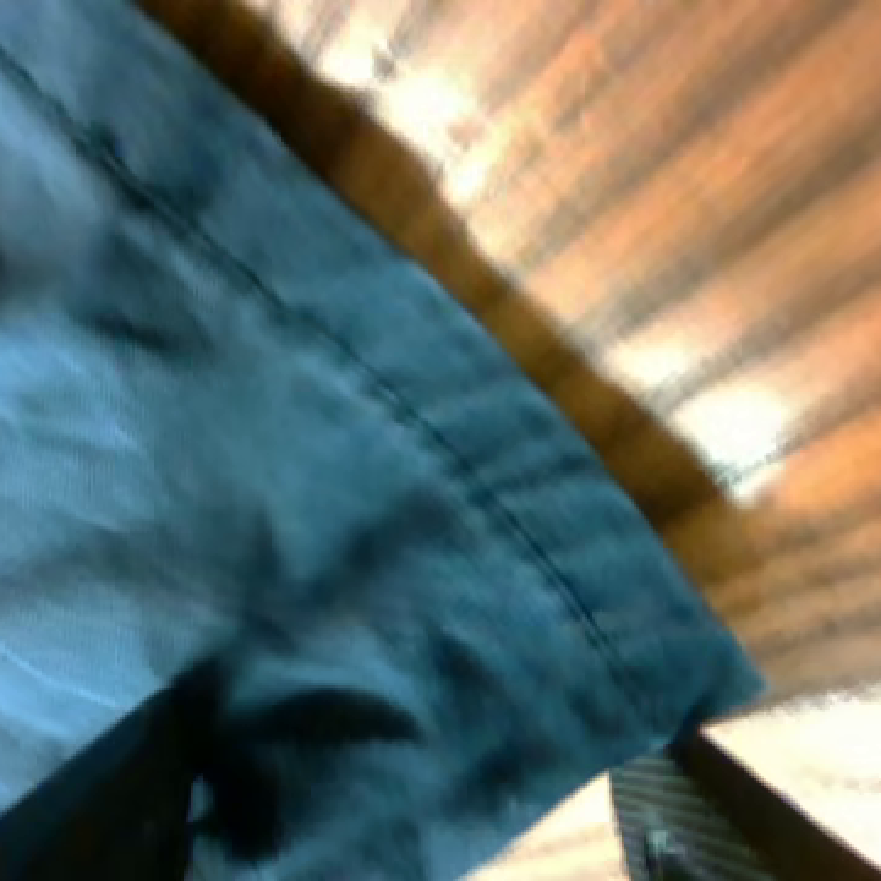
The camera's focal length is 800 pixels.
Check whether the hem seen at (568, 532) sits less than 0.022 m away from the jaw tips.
no
